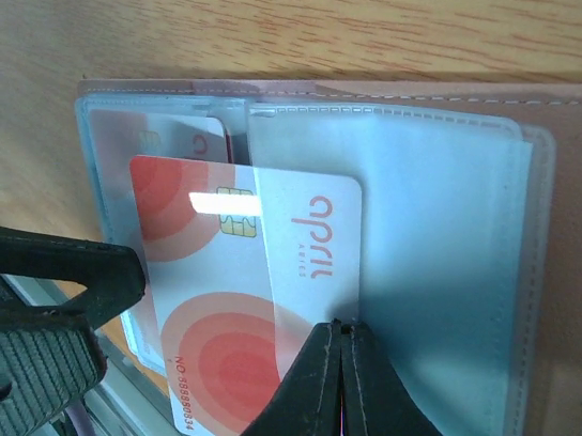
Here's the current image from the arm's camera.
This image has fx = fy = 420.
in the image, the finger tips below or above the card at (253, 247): Below.
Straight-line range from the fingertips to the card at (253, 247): 3.0 cm.
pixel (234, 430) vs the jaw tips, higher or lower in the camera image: Lower.
